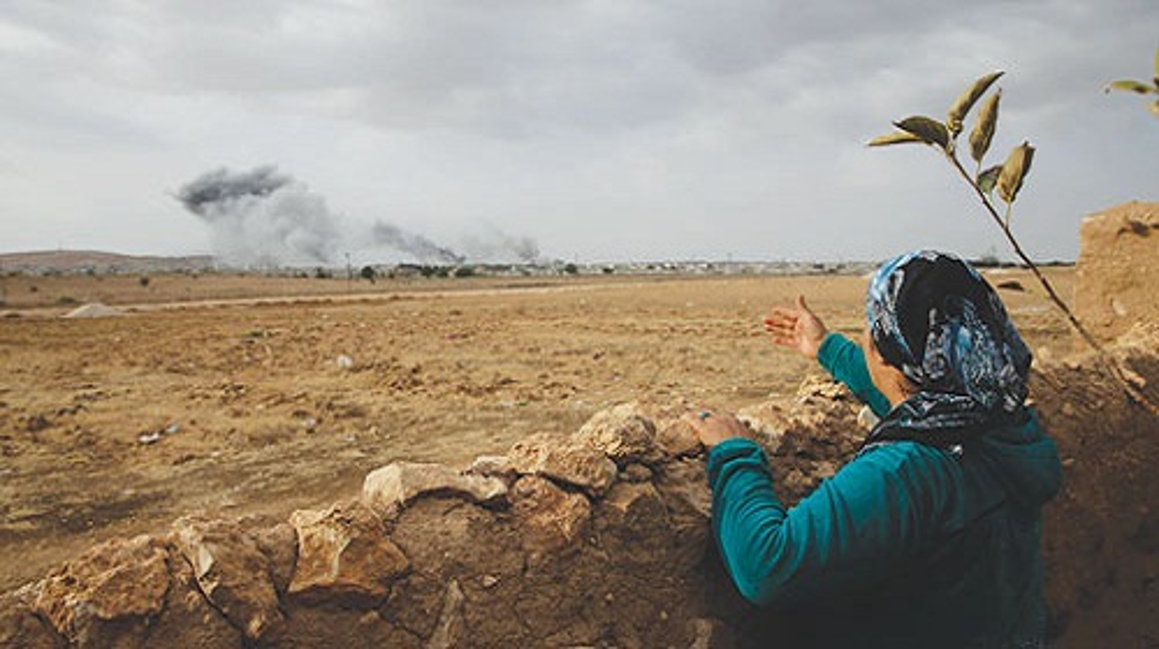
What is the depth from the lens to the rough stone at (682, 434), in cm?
195.1
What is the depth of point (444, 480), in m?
1.661
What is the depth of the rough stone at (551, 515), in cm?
170.9
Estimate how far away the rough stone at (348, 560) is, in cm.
149.4
